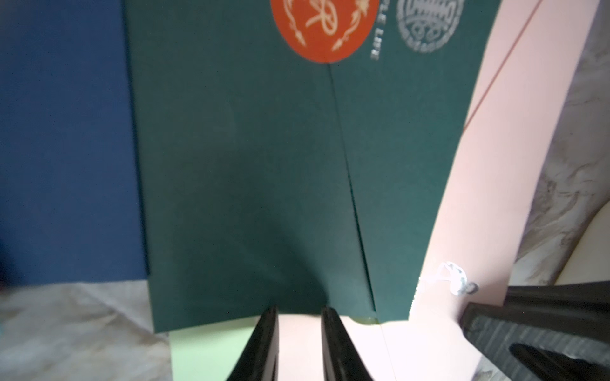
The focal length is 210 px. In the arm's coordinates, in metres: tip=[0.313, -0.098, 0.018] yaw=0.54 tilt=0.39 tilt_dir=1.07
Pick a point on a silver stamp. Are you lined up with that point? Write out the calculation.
Silver stamp: pixel (429, 22)
Going straight down, the gripper lands at: (299, 312)
Error right in the image ~ 0.047 m
Error up in the image ~ 0.109 m
Image right, in the arm's axes = (cos(yaw), sin(yaw)) = (cos(0.54), sin(0.54)) = (0.858, 0.514)
Image up, in the arm's axes = (-sin(yaw), cos(yaw)) = (-0.514, 0.858)
Move = error right * image right + error up * image up = 0.047 * (0.858, 0.514) + 0.109 * (-0.514, 0.858) = (-0.016, 0.118) m
Goal = tip + move = (0.313, -0.098) + (-0.016, 0.118) = (0.297, 0.020) m
Length of the move = sqrt((-0.016)**2 + 0.118**2) = 0.119 m
Lined up (within 0.02 m)? 0.119 >= 0.02, so no
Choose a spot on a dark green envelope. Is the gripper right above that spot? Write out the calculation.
Dark green envelope: pixel (247, 181)
Going straight down, the gripper lands at: (299, 312)
Error right in the image ~ -0.020 m
Error up in the image ~ 0.058 m
Image right, in the arm's axes = (cos(yaw), sin(yaw)) = (cos(0.54), sin(0.54)) = (0.858, 0.514)
Image up, in the arm's axes = (-sin(yaw), cos(yaw)) = (-0.514, 0.858)
Move = error right * image right + error up * image up = -0.020 * (0.858, 0.514) + 0.058 * (-0.514, 0.858) = (-0.047, 0.039) m
Goal = tip + move = (0.313, -0.098) + (-0.047, 0.039) = (0.266, -0.059) m
Length of the move = sqrt((-0.047)**2 + 0.039**2) = 0.061 m
Lined up (within 0.02 m)? 0.061 >= 0.02, so no
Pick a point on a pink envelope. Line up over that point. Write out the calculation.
Pink envelope: pixel (461, 213)
Going straight down, the gripper lands at: (299, 312)
Error right in the image ~ 0.085 m
Error up in the image ~ 0.037 m
Image right, in the arm's axes = (cos(yaw), sin(yaw)) = (cos(0.54), sin(0.54)) = (0.858, 0.514)
Image up, in the arm's axes = (-sin(yaw), cos(yaw)) = (-0.514, 0.858)
Move = error right * image right + error up * image up = 0.085 * (0.858, 0.514) + 0.037 * (-0.514, 0.858) = (0.054, 0.075) m
Goal = tip + move = (0.313, -0.098) + (0.054, 0.075) = (0.367, -0.023) m
Length of the move = sqrt(0.054**2 + 0.075**2) = 0.092 m
Lined up before moving (within 0.02 m)? 0.092 >= 0.02, so no
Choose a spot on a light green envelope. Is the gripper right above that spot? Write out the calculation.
Light green envelope: pixel (205, 352)
Going straight down, the gripper lands at: (299, 312)
Error right in the image ~ -0.043 m
Error up in the image ~ -0.014 m
Image right, in the arm's axes = (cos(yaw), sin(yaw)) = (cos(0.54), sin(0.54)) = (0.858, 0.514)
Image up, in the arm's axes = (-sin(yaw), cos(yaw)) = (-0.514, 0.858)
Move = error right * image right + error up * image up = -0.043 * (0.858, 0.514) + (-0.014) * (-0.514, 0.858) = (-0.030, -0.034) m
Goal = tip + move = (0.313, -0.098) + (-0.030, -0.034) = (0.283, -0.132) m
Length of the move = sqrt((-0.030)**2 + (-0.034)**2) = 0.045 m
Lined up (within 0.02 m)? 0.045 >= 0.02, so no
